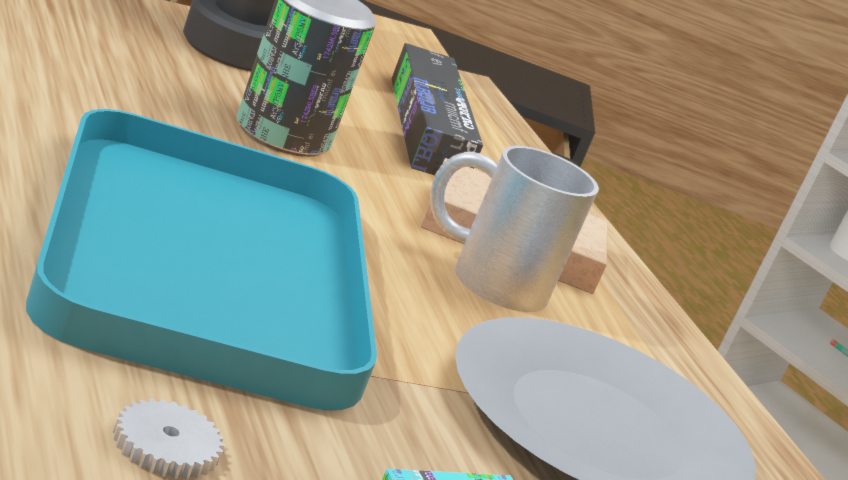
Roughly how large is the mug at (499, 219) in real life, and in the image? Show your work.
Actual span: about 10.6 cm
Opposite edges: (469, 289), (532, 148)
Apparent span = sqrt((532 - 469)^2 + (289 - 148)^2) = 154 px
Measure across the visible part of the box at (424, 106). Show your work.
Actual span: about 5.8 cm
Opposite edges: (399, 115), (465, 93)
Apparent span = sqrt((465 - 399)^2 + (115 - 93)^2) = 70 px
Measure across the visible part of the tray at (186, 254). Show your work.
Actual span: about 19.3 cm
Opposite edges: (52, 214), (371, 309)
Apparent span = sqrt((371 - 52)^2 + (309 - 214)^2) = 333 px
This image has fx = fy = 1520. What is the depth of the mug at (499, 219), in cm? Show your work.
Depth = focal length * actual span / apparent span = 1520 * 10.6 / 154 = 104.6 cm
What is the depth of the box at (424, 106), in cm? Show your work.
Depth = focal length * actual span / apparent span = 1520 * 5.8 / 70 = 125.9 cm
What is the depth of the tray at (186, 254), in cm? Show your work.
Depth = focal length * actual span / apparent span = 1520 * 19.3 / 333 = 88.1 cm
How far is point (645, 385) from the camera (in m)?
0.957
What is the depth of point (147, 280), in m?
0.863
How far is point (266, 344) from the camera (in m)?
0.847
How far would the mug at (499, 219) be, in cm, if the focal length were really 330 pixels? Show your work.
Depth = focal length * actual span / apparent span = 330 * 10.6 / 154 = 22.7 cm
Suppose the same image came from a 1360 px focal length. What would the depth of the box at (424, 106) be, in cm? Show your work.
Depth = focal length * actual span / apparent span = 1360 * 5.8 / 70 = 112.7 cm
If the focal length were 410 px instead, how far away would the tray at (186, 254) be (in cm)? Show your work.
Depth = focal length * actual span / apparent span = 410 * 19.3 / 333 = 23.8 cm
